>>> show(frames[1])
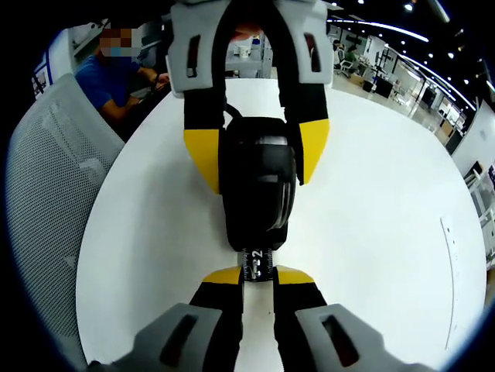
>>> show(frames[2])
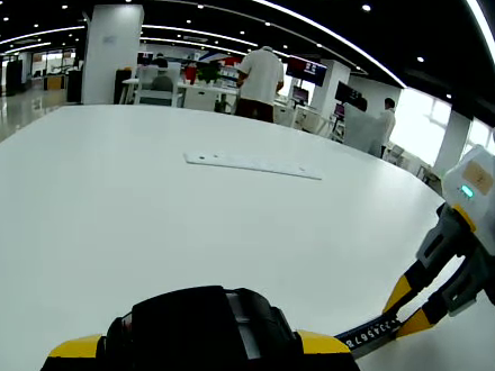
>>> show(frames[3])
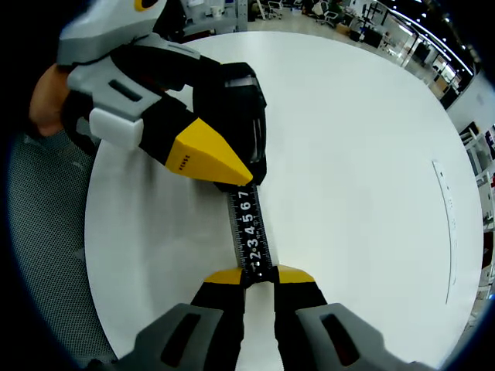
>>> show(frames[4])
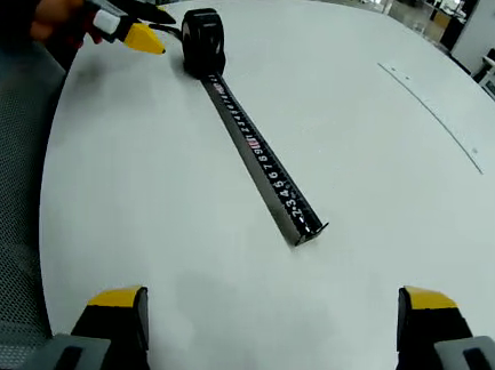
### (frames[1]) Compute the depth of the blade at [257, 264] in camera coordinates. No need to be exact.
It's 114 mm away.

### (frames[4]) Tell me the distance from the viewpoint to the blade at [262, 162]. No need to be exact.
Approximately 210 mm.

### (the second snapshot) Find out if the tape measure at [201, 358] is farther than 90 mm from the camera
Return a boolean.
False

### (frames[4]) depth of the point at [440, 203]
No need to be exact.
That's 225 mm.

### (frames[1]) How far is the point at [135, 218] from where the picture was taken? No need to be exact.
About 144 mm from the camera.

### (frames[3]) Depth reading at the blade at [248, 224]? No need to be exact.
It's 113 mm away.

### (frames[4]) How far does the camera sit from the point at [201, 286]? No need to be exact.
Roughly 165 mm from the viewpoint.

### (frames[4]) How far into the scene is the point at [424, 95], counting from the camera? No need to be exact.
Estimated at 369 mm.

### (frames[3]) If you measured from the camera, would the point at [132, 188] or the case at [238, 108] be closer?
It's the case at [238, 108].

